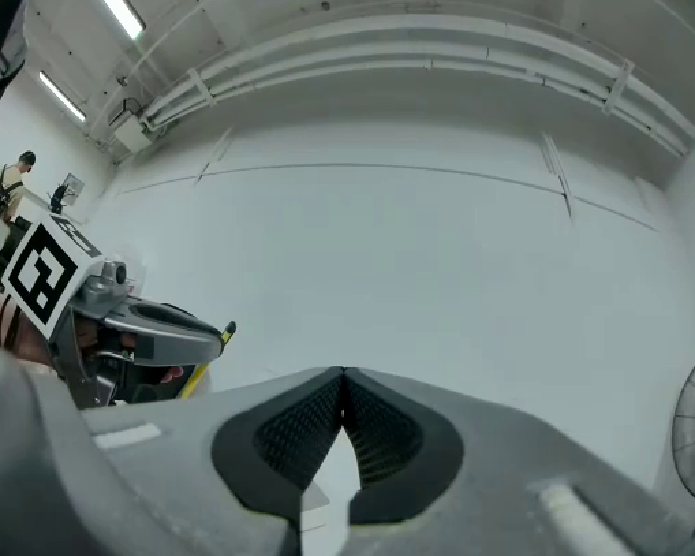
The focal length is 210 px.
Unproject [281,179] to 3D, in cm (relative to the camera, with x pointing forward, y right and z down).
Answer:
(111.7, -39.2, -58.4)

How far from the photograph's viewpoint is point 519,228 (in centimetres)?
71.7

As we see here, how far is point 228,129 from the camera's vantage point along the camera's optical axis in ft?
5.246

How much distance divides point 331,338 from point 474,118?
156.0 cm

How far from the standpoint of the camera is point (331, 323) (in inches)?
30.71

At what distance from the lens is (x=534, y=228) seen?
27.46 inches

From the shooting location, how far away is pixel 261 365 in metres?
0.775

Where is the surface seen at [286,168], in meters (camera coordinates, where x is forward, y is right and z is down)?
(1.145, -0.382, -0.674)

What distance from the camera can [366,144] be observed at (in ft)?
3.527

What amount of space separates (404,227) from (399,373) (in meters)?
0.577

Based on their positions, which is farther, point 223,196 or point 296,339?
point 223,196

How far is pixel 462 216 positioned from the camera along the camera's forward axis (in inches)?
31.44

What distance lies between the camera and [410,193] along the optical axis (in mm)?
897

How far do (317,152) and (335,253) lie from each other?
2.412ft

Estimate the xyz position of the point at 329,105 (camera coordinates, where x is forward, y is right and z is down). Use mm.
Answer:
(1334, -141, -1376)

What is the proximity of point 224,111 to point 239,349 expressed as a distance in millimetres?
2824

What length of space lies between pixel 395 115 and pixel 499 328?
1384mm

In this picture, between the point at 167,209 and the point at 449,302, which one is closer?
the point at 449,302

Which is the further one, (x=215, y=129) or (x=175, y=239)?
(x=215, y=129)

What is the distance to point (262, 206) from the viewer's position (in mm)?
1071

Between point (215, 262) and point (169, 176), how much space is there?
1557 millimetres

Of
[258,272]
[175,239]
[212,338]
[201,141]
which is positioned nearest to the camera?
[212,338]

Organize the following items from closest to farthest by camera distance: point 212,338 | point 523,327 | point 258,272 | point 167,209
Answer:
point 212,338
point 523,327
point 258,272
point 167,209
